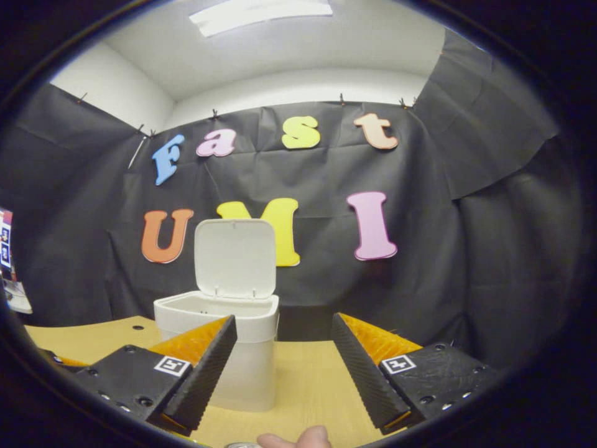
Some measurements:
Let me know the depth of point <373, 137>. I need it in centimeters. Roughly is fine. 80
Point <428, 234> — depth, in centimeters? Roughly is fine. 67
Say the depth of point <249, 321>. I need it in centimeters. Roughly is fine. 23
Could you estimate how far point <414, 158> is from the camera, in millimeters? 736
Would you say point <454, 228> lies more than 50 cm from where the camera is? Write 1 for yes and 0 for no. 1
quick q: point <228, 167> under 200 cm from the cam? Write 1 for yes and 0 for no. 1
